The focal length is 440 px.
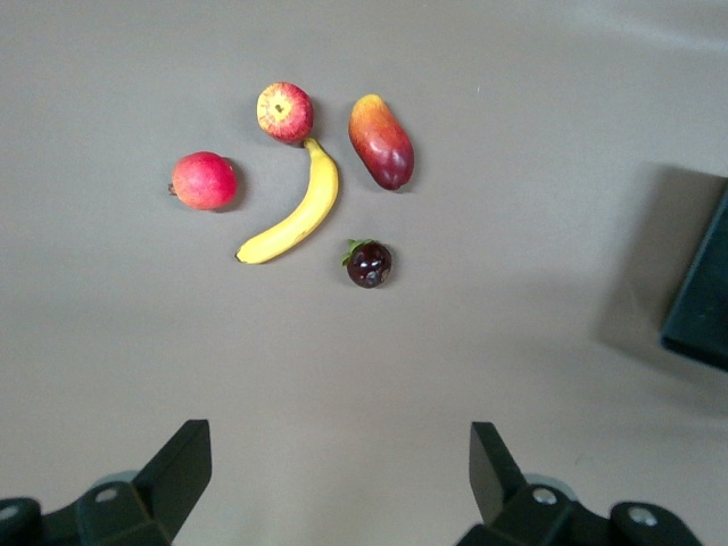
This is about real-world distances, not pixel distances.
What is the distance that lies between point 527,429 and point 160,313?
55.4cm

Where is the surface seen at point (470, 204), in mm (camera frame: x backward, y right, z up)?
(-590, 137, 99)

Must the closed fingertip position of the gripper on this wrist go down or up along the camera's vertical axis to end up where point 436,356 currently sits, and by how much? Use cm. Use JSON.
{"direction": "down", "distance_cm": 4.8}

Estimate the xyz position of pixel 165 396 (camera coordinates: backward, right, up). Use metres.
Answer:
(-0.660, -0.304, -0.179)

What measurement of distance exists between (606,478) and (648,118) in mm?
493

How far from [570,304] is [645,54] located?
32.9cm

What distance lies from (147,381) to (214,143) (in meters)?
0.365

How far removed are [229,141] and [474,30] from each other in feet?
1.169

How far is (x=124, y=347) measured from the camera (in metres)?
0.655

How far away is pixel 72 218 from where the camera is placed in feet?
2.084

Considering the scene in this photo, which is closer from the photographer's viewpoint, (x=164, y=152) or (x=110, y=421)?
(x=164, y=152)

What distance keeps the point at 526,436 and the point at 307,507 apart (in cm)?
34.3

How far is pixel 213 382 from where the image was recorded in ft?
2.136

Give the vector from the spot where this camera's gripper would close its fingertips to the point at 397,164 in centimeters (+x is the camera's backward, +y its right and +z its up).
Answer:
(-37.8, 4.7, 20.2)

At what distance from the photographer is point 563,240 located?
0.585 metres

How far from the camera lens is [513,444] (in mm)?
626

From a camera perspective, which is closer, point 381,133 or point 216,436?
point 381,133

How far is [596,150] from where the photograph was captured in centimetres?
56.9

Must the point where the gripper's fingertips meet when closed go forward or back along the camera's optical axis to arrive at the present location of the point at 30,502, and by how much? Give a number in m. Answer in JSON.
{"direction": "back", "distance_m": 0.057}

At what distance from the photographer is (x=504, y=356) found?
61.1cm

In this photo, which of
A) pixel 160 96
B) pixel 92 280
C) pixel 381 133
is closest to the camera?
pixel 381 133

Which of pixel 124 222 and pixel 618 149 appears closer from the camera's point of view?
pixel 618 149

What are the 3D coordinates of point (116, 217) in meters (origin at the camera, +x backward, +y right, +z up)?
(-0.630, -0.362, 0.087)

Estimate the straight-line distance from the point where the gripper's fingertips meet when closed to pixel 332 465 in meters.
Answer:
0.537

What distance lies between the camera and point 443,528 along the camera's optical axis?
0.652 metres

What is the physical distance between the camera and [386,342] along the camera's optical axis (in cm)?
62.3

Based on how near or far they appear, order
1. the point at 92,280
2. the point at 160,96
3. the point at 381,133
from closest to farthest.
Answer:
1. the point at 381,133
2. the point at 160,96
3. the point at 92,280
